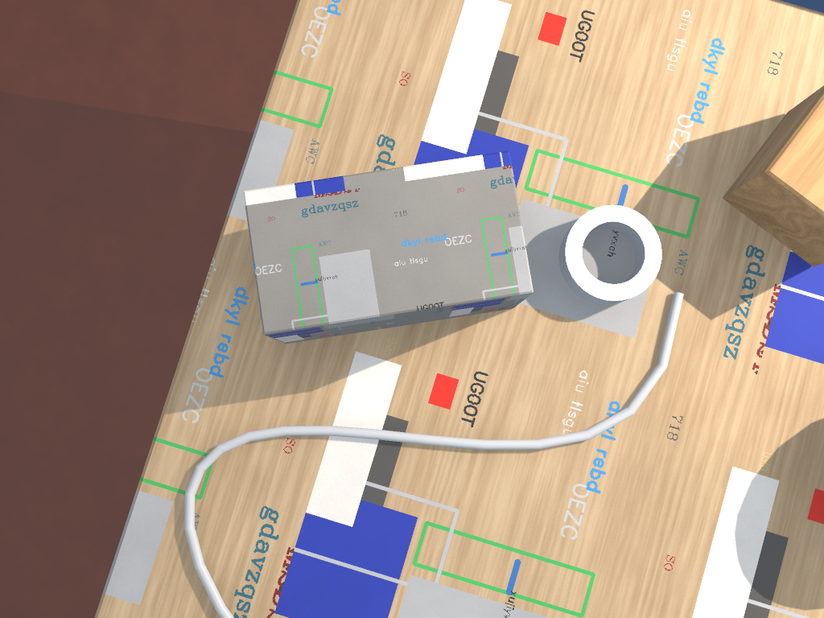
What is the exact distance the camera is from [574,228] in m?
0.459

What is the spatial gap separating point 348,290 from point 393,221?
3.7 centimetres

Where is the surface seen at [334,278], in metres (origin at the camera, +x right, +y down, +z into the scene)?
(-0.034, -0.014, 0.397)

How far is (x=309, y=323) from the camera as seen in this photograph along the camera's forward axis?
0.395 m

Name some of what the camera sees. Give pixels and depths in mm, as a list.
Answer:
- box (388, 248): 399 mm

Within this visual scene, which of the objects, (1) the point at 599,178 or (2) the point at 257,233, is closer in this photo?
(2) the point at 257,233

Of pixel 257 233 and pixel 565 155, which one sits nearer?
pixel 257 233

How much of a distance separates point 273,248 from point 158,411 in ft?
3.473

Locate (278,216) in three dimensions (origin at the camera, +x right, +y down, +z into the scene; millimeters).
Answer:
(-59, -41, 399)

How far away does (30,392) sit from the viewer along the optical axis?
138.9cm

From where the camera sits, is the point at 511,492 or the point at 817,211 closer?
the point at 817,211

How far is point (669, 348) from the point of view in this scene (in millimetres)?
468

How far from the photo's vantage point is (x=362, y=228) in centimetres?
39.9

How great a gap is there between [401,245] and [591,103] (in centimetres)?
15.6

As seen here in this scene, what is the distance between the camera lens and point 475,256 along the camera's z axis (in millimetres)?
399

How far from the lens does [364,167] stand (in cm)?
48.1

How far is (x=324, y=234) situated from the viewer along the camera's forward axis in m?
0.399

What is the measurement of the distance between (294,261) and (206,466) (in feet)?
0.429
